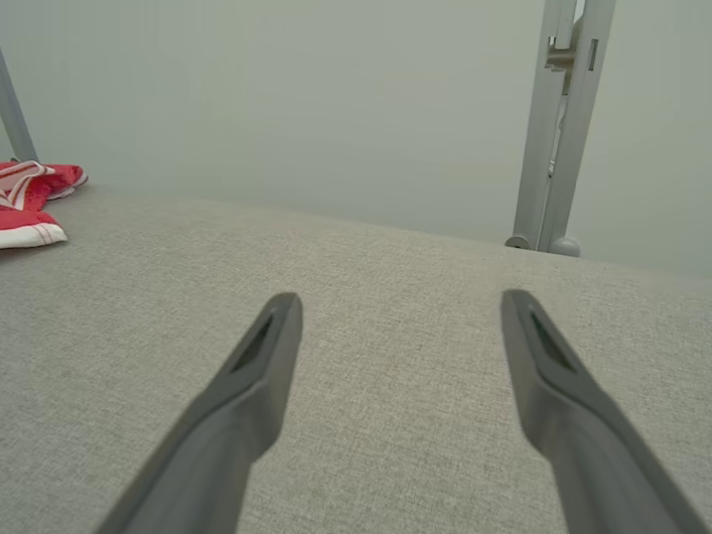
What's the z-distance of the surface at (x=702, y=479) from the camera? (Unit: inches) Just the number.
8.5
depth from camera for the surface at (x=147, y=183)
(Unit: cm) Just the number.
94.7
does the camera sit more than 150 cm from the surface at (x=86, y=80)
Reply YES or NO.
NO
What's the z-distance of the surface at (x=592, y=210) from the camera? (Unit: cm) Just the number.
66.5
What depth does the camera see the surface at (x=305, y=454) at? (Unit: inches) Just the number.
9.3
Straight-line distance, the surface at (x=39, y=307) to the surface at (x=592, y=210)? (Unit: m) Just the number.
0.637
